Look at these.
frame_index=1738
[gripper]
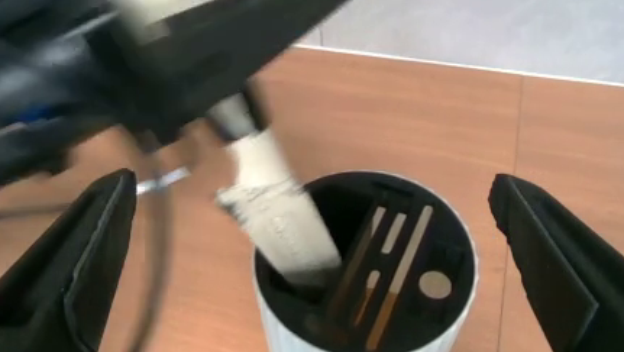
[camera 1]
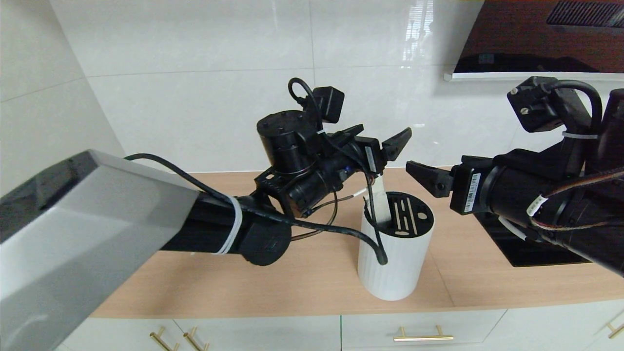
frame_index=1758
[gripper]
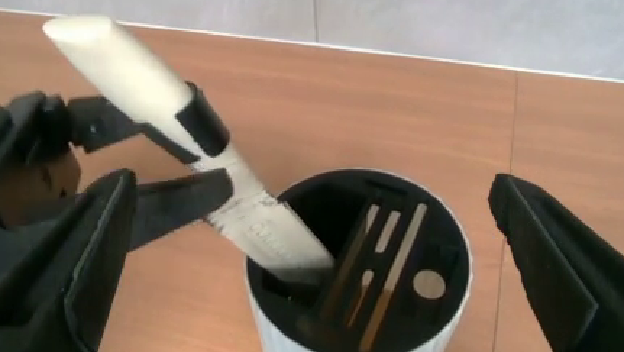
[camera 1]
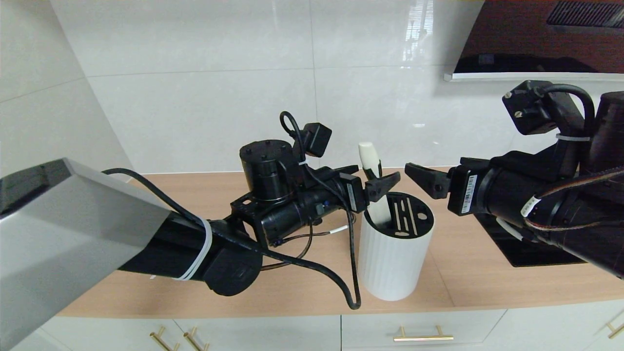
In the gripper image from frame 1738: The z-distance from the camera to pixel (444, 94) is 0.721 m.
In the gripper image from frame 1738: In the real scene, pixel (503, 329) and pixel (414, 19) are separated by 0.447 m, point to point.
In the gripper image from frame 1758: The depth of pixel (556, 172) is 0.614 m.
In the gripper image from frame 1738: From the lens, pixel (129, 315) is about 0.500 m away.
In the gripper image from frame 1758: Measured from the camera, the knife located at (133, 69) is 0.185 m away.
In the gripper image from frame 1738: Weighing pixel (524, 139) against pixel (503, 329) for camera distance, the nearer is pixel (503, 329).
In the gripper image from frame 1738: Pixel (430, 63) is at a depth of 0.753 m.
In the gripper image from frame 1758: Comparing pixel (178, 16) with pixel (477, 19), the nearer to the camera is pixel (477, 19).
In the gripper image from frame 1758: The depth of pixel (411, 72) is 0.745 m.
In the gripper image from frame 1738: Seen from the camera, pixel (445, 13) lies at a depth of 0.686 m.
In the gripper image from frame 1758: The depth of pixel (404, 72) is 0.747 m.
